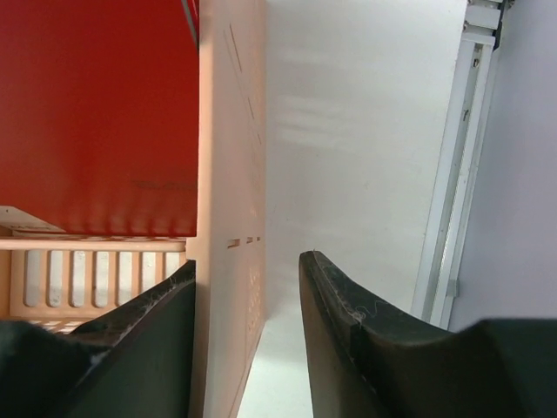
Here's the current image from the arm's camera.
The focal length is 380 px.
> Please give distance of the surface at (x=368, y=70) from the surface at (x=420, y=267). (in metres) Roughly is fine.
I get 0.20 metres.
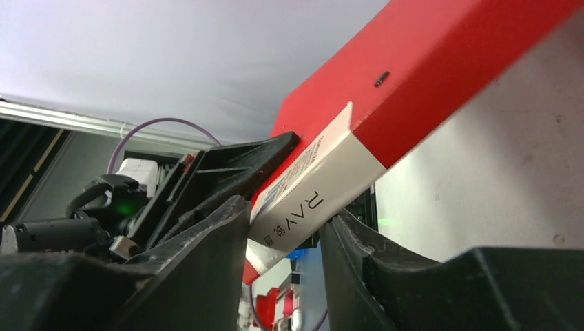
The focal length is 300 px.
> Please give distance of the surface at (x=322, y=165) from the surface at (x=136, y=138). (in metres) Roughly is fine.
I get 0.76 metres.
